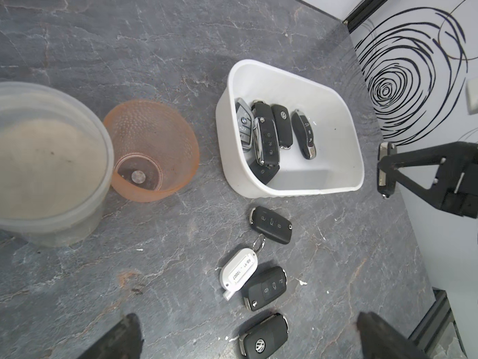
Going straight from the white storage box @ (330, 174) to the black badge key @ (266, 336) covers 276 mm.
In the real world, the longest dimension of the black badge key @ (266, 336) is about 65 mm.
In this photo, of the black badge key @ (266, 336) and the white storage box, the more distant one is the white storage box.
